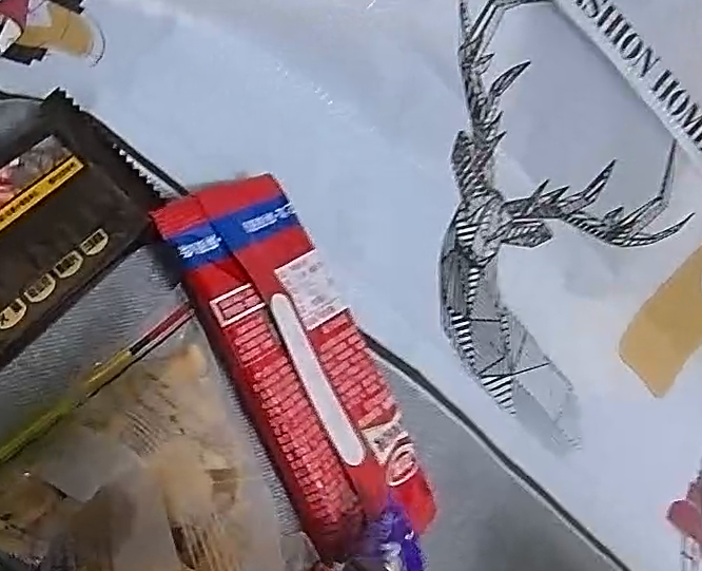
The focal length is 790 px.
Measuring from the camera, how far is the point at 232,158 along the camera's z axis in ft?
0.954

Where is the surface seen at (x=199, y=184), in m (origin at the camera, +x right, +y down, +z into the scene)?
(-0.052, -0.036, 0.270)

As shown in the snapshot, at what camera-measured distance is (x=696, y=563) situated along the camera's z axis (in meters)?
0.478

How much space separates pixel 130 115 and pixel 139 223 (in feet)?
0.193

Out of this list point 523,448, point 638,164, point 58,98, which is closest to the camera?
point 58,98

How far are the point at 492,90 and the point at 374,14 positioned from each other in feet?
0.245

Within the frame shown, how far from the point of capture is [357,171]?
0.346 metres

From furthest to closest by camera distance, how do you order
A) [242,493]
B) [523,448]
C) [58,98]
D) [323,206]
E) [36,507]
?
[523,448]
[323,206]
[58,98]
[242,493]
[36,507]

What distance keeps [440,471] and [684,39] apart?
26.3 centimetres

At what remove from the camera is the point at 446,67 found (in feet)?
1.211

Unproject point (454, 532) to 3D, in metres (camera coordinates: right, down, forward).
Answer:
(0.044, 0.095, 0.297)

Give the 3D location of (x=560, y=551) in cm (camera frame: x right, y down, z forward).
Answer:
(10.5, 12.1, 35.1)

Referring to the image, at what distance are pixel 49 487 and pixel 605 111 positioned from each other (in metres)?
0.344

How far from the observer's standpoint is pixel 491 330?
378 mm

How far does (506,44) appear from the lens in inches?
14.82

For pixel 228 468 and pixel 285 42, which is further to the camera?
pixel 285 42

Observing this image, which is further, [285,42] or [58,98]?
[285,42]

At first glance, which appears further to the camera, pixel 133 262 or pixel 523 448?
pixel 523 448

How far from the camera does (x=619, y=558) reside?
0.393 metres

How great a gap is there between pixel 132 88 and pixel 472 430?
19.4 centimetres

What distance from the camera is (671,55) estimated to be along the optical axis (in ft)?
1.260

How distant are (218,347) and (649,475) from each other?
13.08 inches

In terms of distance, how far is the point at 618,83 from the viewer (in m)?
0.390
